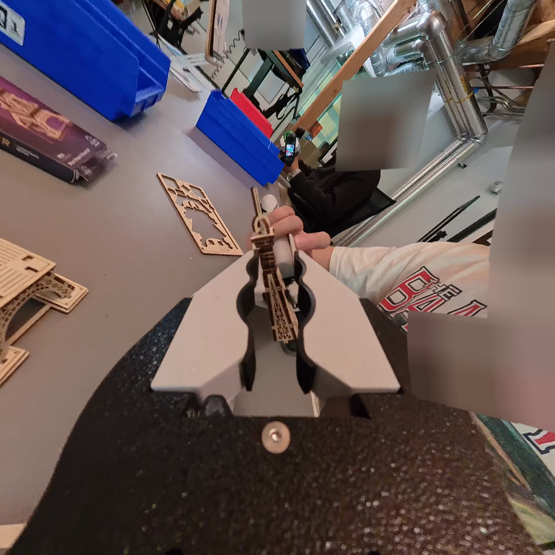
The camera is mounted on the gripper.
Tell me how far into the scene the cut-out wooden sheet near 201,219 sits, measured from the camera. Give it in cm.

38.0

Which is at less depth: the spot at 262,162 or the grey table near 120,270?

grey table near 120,270

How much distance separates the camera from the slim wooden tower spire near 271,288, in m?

0.163

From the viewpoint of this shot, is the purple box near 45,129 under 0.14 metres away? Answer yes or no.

No.

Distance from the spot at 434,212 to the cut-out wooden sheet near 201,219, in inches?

147.0

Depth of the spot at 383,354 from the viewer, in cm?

7.3

